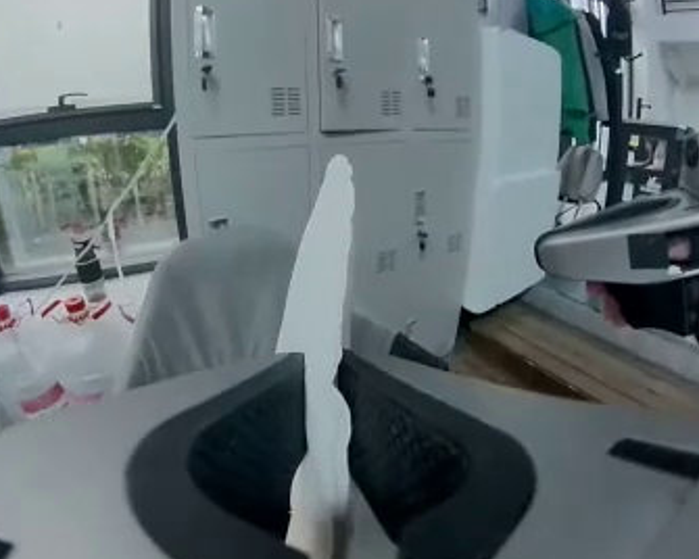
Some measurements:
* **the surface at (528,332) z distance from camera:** 1249 mm
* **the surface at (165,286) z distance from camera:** 504 mm
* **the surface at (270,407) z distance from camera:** 90 mm
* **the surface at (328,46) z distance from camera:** 605 mm
